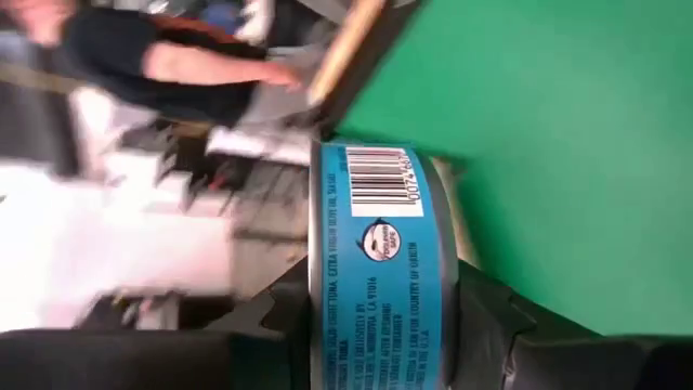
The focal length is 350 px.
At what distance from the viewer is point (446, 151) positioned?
1.197 feet

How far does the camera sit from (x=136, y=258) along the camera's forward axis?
2.981m

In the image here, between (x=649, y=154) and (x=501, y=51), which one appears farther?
(x=501, y=51)

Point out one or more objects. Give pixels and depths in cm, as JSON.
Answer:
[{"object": "labelled side wall", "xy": [374, 260], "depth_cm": 7.7}]

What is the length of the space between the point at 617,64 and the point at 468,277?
0.769ft

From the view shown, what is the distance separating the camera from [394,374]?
3.06 inches

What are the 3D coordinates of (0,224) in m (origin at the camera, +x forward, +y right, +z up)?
(2.697, -2.707, -0.209)

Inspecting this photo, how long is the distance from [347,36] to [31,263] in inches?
136.24

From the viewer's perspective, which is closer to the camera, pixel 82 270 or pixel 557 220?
pixel 557 220

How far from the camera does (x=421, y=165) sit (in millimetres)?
94

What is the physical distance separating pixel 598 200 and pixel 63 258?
143.50 inches

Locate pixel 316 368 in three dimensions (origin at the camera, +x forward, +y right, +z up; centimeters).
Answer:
(7.4, -0.7, -3.6)

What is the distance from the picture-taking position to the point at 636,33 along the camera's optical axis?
0.723ft

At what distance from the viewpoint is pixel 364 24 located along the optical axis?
0.543m

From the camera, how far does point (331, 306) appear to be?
74mm

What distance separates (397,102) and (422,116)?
62 mm

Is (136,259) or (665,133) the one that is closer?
(665,133)

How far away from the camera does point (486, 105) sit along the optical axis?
0.324 metres
